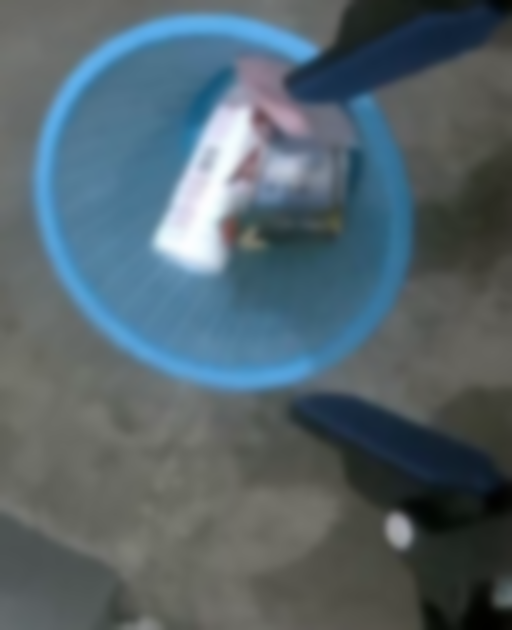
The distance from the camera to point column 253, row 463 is 766 mm.
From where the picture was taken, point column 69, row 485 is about 964 mm away.
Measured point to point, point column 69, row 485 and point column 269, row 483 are 451 mm apart.
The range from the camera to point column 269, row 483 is 781 mm.
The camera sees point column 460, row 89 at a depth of 446 mm.
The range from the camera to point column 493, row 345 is 570 mm.
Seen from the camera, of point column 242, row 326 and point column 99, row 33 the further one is point column 99, row 33.
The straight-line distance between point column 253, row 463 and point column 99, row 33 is 638 mm.
